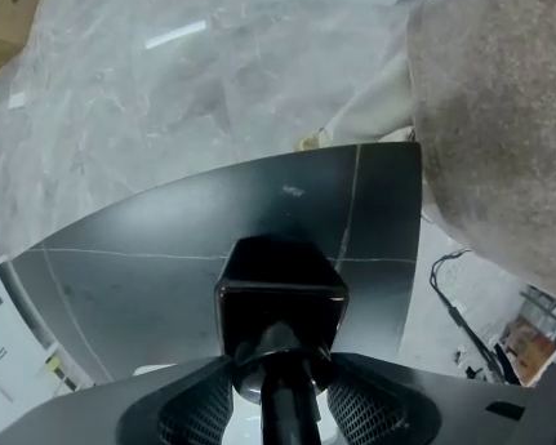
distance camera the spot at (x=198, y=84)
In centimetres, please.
76.1
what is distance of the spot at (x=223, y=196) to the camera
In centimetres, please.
13.7
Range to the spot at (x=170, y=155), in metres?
0.815
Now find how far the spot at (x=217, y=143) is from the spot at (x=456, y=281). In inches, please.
64.6
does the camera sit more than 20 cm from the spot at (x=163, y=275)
No
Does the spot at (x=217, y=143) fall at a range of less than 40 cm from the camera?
No
